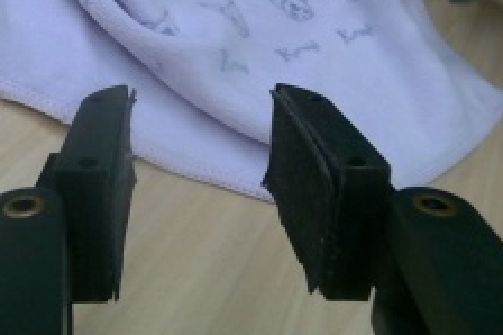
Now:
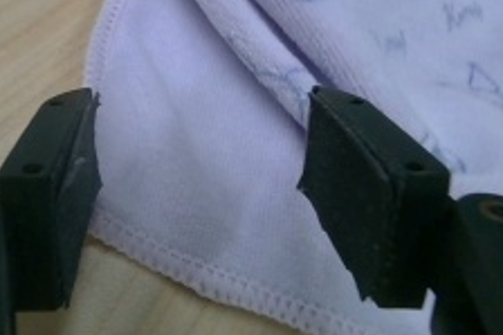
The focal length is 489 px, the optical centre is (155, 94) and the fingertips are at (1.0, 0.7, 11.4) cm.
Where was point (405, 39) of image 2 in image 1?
out of view
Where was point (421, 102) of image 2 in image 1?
[177, 10]
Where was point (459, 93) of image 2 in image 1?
[213, 12]
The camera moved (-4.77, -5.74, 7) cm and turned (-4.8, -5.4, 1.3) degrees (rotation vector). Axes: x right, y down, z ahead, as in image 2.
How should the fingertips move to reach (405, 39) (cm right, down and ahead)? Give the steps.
Match in image 1: out of view, so can't triangulate
Estimated depth ≈ 16.2 cm
Right of the camera = (x - centre x) × depth / focal length = (405 - 155) × 16.2 / 489 = 8.3 cm
Down from the camera = (y - centre y) × depth / focal length = (39 - 94) × 16.2 / 489 = -1.8 cm
From the fingertips = (right, down, depth) - fingertips = (8.3, -1.8, 16.2) - (1.0, 0.7, 11.4) = (7.3, -2.5, 4.8) cm
Between the fingers? no
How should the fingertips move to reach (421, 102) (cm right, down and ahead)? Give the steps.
Match in image 1: (177, 10)
Lens distortion: small
With the camera's turn undone = (177, 10) rotated by (4.8, 5.4, -1.3) degrees = (222, -35)
Disparity in x = 222 - 421 = -199 px
Pixels from centre = 222 - 155 = 67 px
Depth = (focal length × move right - pixels from centre × move ahead) / disparity = (489 × (-4.77) - 67 × 7) / (-199) = (-2332.53 - 469) / (-199) = -2801.53 / (-199) = 14.1 cm
Right of the camera = (x - centre x) × depth / focal length = (421 - 155) × 14.1 / 489 = 7.7 cm
Down from the camera = (y - centre y) × depth / focal length = (102 - 94) × 14.1 / 489 = 0.2 cm
From the fingertips = (right, down, depth) - fingertips = (7.7, 0.2, 14.1) - (1.0, 0.7, 11.4) = (6.7, -0.5, 2.7) cm
Between the fingers? no
